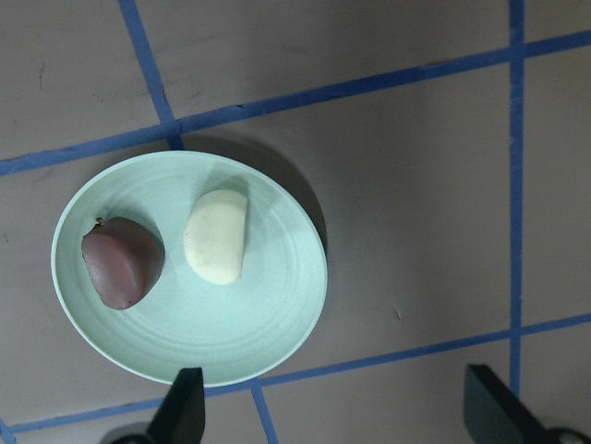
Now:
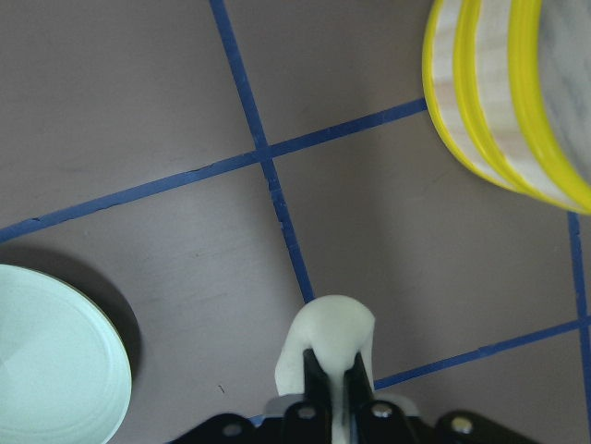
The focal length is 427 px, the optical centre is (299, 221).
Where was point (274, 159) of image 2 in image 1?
[526, 60]
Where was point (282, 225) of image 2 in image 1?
[512, 140]
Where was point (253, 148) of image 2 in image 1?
[506, 44]
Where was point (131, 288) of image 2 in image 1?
[329, 197]
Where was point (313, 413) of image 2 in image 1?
on the gripper
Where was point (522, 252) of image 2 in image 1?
out of view
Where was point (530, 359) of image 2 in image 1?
out of view
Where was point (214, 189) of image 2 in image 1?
[449, 90]
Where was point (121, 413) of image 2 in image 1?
[303, 331]
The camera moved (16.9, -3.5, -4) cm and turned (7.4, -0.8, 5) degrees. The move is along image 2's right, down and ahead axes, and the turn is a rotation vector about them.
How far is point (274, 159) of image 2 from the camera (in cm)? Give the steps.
Match in image 1: (526, 60)
Lens distortion: small
With the camera's turn undone = (526, 60) rotated by (-7.4, 0.8, -5) degrees = (512, 101)
Shift in x = 512 - 274 = 238 px
Pixels from centre = 512 - 299 = 213 px
Depth = (focal length * move right - pixels from centre * move ahead) / shift = (427 * 16.9 - 213 * (-4)) / 238 = (7216.3 - (-852)) / 238 = 8068.3 / 238 = 33.9 cm
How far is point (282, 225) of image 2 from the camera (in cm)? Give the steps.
Match in image 1: (512, 140)
Lens distortion: small
With the camera's turn undone = (512, 140) rotated by (-7.4, 0.8, -5) degrees = (510, 177)
Shift in x = 510 - 282 = 228 px
Pixels from centre = 510 - 299 = 211 px
Depth = (focal length * move right - pixels from centre * move ahead) / shift = (427 * 16.9 - 211 * (-4)) / 228 = (7216.3 - (-844)) / 228 = 8060.3 / 228 = 35.4 cm
